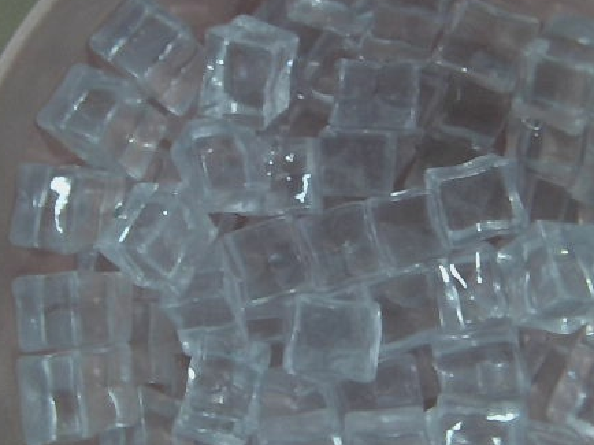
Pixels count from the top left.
Operator: camera to the ice at pixel (248, 52) distance pls
Roughly is fine.
Robot: approx. 17 centimeters
Operator: Is the ice at pixel (248, 52) small enough across to fit a 5.2 centimeters opening?
Robot: yes
